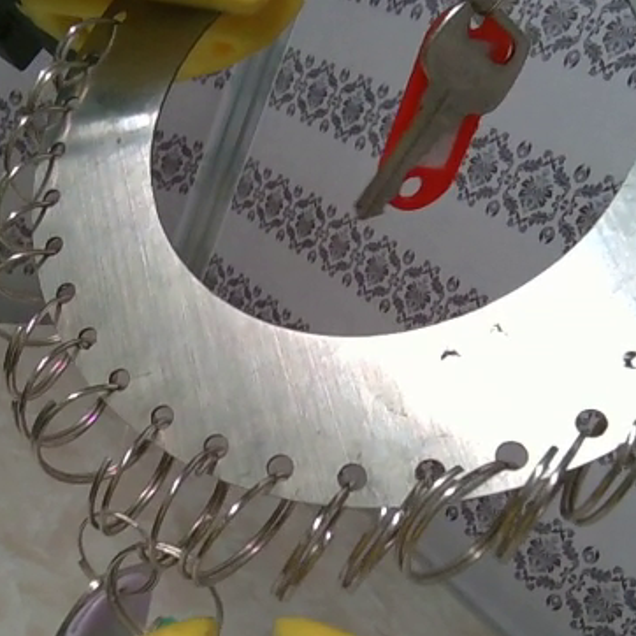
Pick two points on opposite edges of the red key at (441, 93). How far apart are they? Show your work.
Physical size ≈ 1.7 cm
Endpoints: (412, 76), (481, 116)
Size in the image = √((481 − 412)² + (116 − 76)²) = 80 px
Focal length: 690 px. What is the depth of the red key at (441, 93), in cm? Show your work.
Depth = focal length × physical size ÷ size in the image = 690 × 1.7 ÷ 80 = 14.7 cm
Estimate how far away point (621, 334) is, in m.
0.096
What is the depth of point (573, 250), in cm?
10.1
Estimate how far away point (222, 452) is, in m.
0.113
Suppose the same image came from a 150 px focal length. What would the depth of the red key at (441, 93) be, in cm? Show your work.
Depth = focal length × physical size ÷ size in the image = 150 × 1.7 ÷ 80 = 3.2 cm
